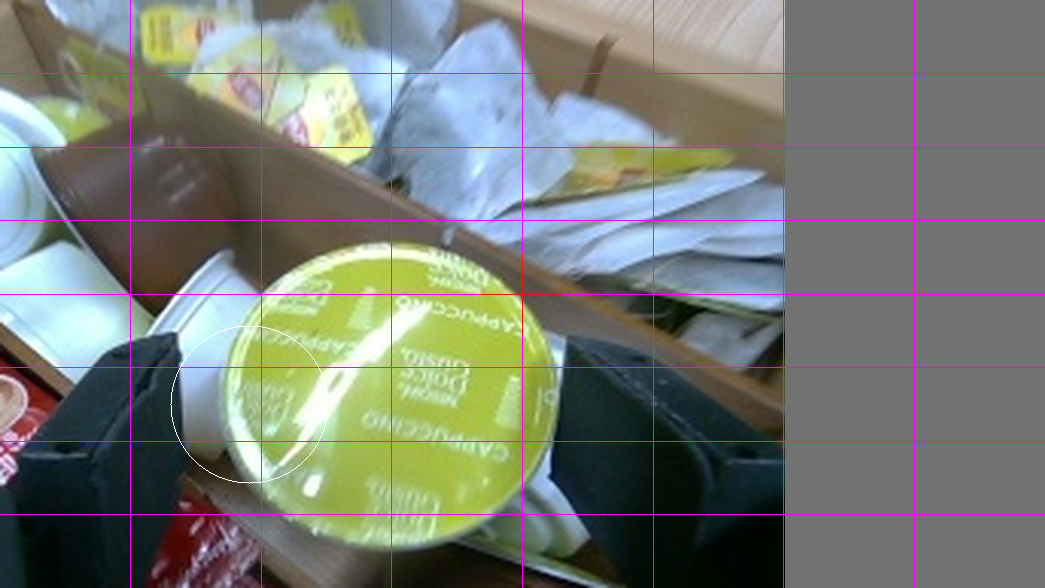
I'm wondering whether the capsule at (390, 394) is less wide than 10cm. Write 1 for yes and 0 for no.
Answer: 1
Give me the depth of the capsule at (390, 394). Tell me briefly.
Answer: 10.3cm or so.
